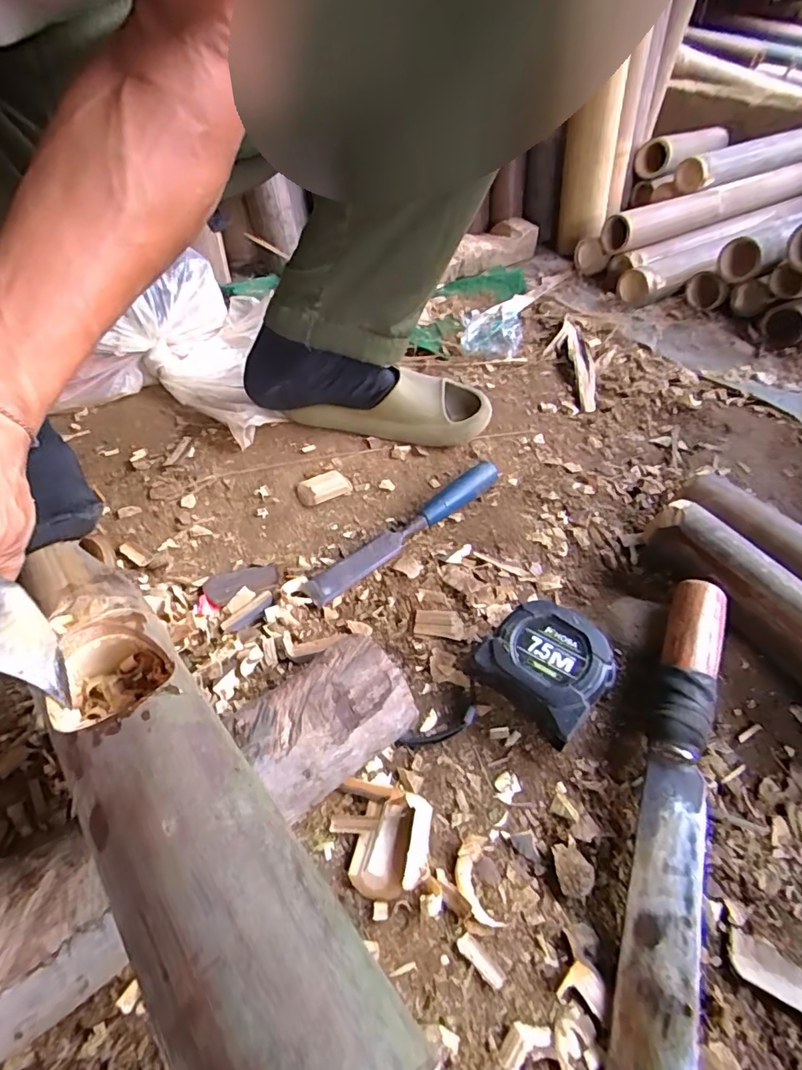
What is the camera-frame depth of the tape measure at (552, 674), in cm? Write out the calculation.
Edges: (500, 623), (594, 704)
Actual size parallel to the image plane ≈ 9.0 cm
Apparent size = sqrt((594 - 500)^2 + (704 - 623)^2) = 124 px
Focal length ≈ 520 px
Depth = focal length * actual size / apparent size = 520 * 9.0 / 124 = 37.7 cm
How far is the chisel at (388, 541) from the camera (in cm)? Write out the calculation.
Edges: (309, 598), (498, 469)
Actual size parallel to the image plane ≈ 21.0 cm
Apparent size = sqrt((498 - 309)^2 + (598 - 469)^2) = 229 px
Depth = focal length * actual size / apparent size = 520 * 21.0 / 229 = 47.7 cm
